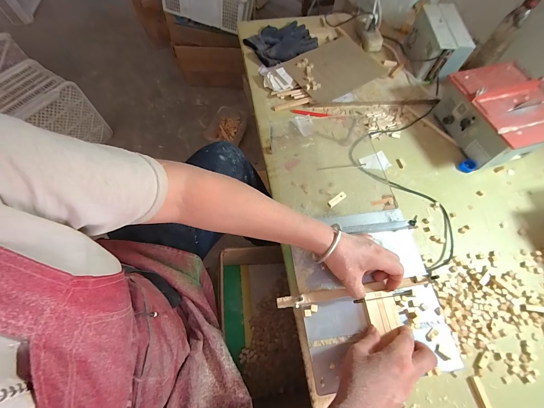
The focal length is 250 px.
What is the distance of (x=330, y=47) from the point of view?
0.759 metres

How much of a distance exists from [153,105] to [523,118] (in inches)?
70.07

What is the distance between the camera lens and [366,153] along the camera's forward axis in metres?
0.646

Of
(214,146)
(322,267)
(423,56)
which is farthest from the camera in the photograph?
(423,56)

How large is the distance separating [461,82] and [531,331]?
0.557 m

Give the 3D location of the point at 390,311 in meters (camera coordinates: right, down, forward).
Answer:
(0.188, 0.170, 0.389)

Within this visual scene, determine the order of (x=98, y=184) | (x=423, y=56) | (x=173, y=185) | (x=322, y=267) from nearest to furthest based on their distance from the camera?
(x=98, y=184) < (x=173, y=185) < (x=322, y=267) < (x=423, y=56)

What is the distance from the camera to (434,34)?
0.692 metres

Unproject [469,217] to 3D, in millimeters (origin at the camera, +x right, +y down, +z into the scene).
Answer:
(464, 33, 576)

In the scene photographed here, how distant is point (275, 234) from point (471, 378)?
1.476 ft

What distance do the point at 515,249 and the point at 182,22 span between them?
1.542 meters

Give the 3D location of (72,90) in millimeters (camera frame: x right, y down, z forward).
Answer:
(-967, -552, 1191)

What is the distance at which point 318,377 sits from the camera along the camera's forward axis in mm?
355

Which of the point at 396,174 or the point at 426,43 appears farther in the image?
the point at 426,43

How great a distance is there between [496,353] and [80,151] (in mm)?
710

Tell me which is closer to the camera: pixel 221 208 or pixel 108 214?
pixel 108 214

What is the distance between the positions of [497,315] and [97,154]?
70.9 centimetres

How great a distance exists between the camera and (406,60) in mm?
739

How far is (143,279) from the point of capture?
39.8 cm

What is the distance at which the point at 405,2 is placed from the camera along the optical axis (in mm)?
812

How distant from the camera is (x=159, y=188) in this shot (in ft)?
0.922

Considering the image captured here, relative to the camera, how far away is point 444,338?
38.4 centimetres

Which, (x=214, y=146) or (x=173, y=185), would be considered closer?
(x=173, y=185)
